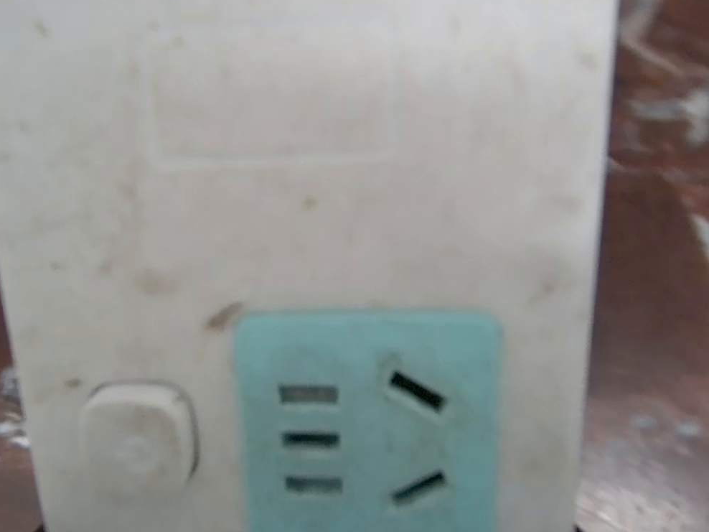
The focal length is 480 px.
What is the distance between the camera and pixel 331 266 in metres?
0.060

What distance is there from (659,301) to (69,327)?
0.096 m

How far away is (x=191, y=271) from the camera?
60 millimetres

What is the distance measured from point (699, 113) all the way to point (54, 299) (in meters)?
0.102

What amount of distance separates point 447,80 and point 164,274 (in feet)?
0.134

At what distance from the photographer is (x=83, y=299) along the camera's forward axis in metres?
0.062

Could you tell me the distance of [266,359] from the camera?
0.062 m

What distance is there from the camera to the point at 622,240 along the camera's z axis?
0.290 feet

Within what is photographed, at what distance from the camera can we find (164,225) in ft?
0.194

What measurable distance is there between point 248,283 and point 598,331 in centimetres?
6.6

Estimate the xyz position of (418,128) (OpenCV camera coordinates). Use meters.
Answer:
(0.007, -0.015, 0.057)

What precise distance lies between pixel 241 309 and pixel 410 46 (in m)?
0.036

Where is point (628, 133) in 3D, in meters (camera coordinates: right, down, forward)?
(0.045, -0.021, 0.084)

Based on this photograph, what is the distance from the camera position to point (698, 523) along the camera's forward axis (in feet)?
0.328

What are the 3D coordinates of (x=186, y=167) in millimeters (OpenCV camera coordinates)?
(-21, -11, 57)

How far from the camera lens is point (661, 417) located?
95mm

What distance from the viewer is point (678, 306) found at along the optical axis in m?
0.091

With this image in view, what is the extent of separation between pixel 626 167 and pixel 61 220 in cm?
8.8
